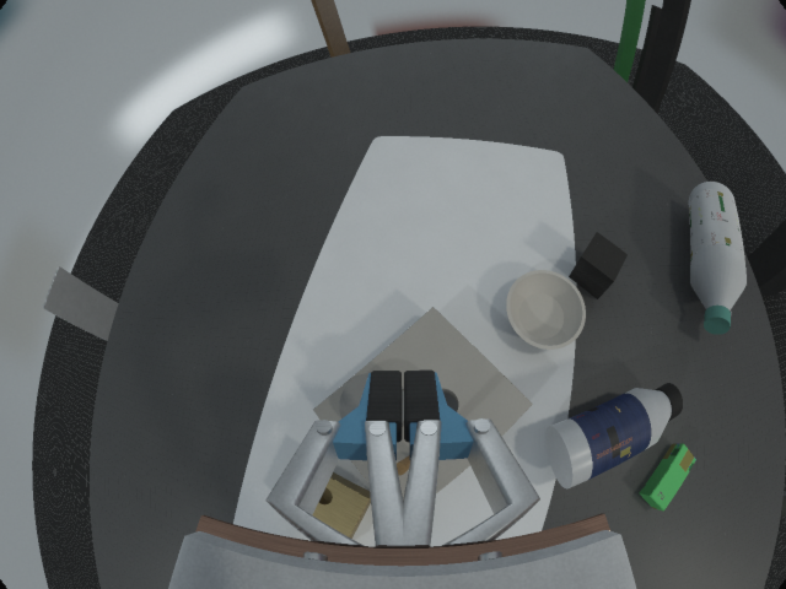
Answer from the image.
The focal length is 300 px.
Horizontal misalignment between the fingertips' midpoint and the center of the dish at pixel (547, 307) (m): 0.12
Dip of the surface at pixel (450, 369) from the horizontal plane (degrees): 0
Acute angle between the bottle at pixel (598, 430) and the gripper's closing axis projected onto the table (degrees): 12
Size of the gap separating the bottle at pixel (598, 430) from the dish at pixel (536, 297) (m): 0.05
